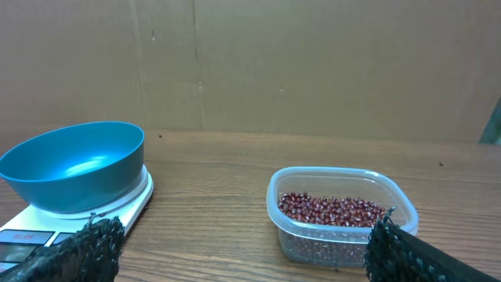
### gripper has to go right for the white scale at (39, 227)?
No

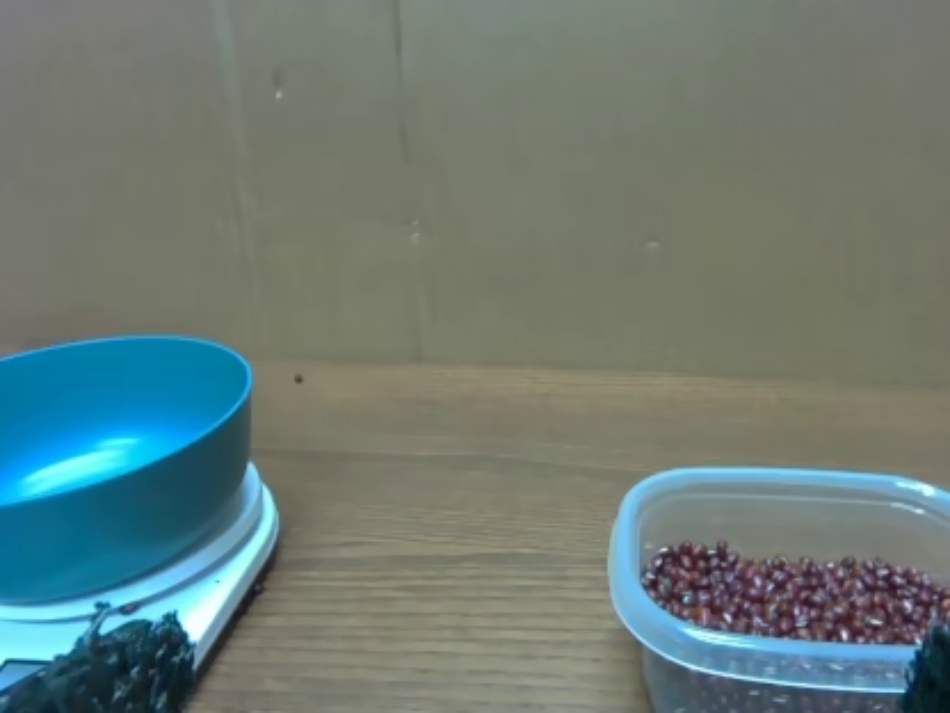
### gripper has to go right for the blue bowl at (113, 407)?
No

